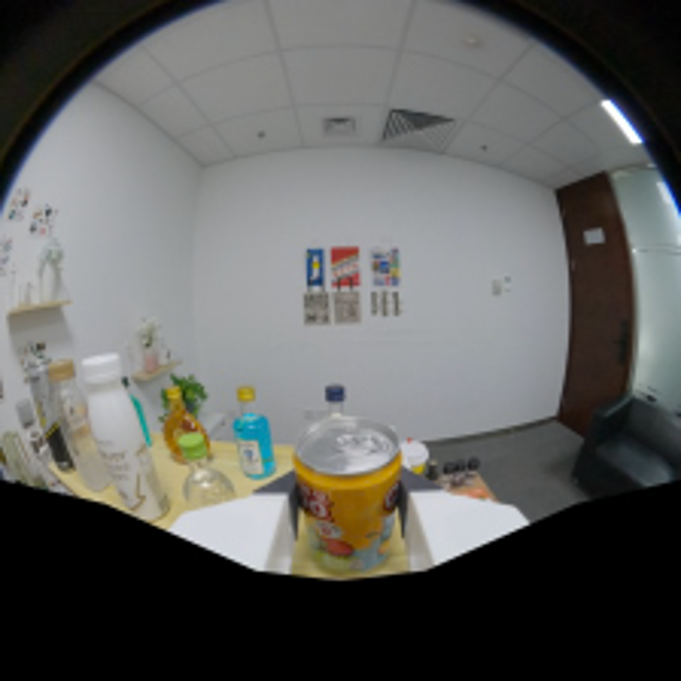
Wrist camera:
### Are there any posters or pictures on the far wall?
Yes, there are several

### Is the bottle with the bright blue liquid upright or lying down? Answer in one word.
Upright

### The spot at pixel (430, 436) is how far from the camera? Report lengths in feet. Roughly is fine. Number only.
7

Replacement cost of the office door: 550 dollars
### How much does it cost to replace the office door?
550 dollars

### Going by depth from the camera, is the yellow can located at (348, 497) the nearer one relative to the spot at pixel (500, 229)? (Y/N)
Y

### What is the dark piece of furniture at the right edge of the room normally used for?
Sitting on

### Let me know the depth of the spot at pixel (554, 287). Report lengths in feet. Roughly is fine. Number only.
6

